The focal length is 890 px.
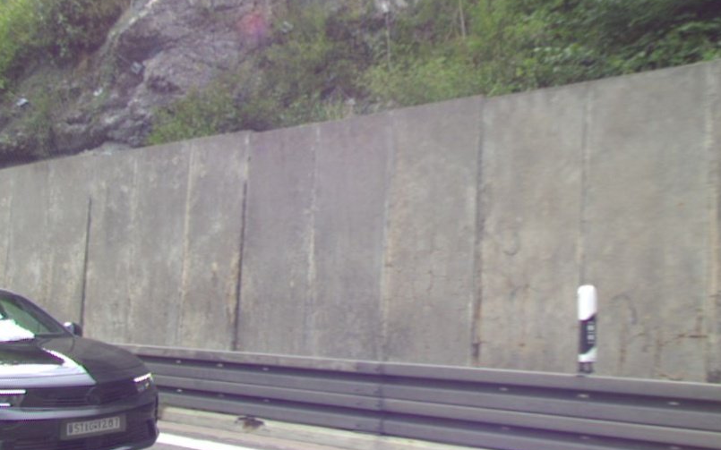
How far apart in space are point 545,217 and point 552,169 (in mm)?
404

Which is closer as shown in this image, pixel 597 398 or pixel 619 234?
pixel 597 398

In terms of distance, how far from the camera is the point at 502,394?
7047mm

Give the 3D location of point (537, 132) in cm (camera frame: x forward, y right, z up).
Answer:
(777, 151, 76)

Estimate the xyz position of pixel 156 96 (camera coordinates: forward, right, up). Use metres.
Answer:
(15.75, -3.62, 2.21)

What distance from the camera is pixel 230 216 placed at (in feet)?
32.8

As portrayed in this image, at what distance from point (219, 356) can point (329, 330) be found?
1.16 meters

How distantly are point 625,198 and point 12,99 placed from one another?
540 inches

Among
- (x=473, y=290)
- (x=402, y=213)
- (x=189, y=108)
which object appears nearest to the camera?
(x=473, y=290)

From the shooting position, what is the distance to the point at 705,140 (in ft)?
22.4

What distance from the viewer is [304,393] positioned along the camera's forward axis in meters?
8.22

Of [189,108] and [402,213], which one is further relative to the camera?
[189,108]

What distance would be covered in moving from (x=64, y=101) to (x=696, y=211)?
43.4 ft

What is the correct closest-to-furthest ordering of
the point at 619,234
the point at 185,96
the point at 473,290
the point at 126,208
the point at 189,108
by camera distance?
the point at 619,234, the point at 473,290, the point at 126,208, the point at 189,108, the point at 185,96

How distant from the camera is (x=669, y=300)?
22.3ft

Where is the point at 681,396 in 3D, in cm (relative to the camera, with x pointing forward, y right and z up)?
(618, 218, -115)

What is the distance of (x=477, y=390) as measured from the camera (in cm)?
719

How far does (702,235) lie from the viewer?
674 cm

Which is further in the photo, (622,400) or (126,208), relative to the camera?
(126,208)

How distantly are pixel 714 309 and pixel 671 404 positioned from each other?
0.83 meters

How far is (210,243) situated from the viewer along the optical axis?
1020 centimetres

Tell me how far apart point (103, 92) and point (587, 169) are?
37.1ft

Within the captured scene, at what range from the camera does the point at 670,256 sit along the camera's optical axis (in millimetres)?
6865
